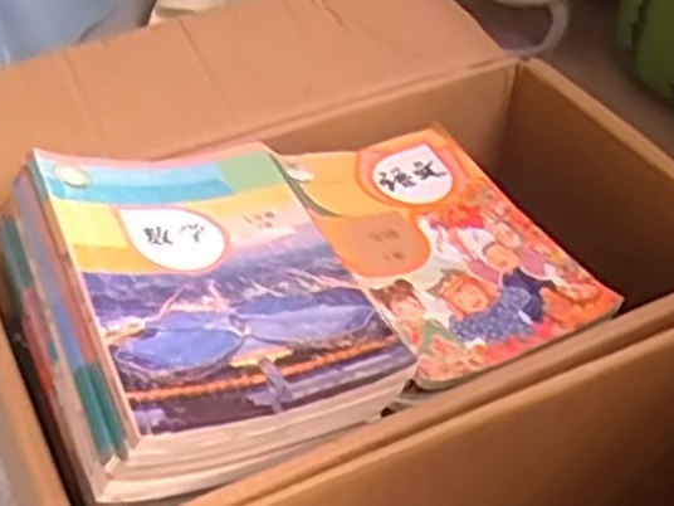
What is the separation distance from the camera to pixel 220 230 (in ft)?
2.197

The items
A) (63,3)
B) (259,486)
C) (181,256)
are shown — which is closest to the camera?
(259,486)

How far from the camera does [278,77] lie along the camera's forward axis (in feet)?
2.638

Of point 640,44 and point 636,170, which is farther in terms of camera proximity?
point 640,44

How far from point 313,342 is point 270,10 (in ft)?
1.307

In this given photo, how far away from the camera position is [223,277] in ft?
2.077

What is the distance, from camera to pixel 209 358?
57.2 centimetres

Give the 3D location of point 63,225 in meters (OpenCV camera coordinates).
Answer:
(-0.183, -0.018, 0.617)

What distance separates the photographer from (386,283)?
689mm

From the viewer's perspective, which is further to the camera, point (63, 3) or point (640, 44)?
point (640, 44)

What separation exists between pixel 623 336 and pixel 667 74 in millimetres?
741

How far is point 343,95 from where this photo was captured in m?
0.809

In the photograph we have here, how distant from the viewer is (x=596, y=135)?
80.5 cm

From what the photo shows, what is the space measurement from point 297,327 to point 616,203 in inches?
14.63

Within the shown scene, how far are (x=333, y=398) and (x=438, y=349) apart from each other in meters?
0.112

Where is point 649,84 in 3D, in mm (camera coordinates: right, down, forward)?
(447, -240, 1308)

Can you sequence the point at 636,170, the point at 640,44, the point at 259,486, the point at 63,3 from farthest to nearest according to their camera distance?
the point at 640,44 > the point at 63,3 > the point at 636,170 > the point at 259,486

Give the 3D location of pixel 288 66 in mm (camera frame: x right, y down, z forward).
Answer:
(-43, -165, 811)

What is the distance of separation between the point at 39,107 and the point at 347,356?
0.364 metres

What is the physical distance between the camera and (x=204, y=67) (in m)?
0.817

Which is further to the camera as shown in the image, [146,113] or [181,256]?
[146,113]

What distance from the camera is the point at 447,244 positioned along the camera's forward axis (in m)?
0.739
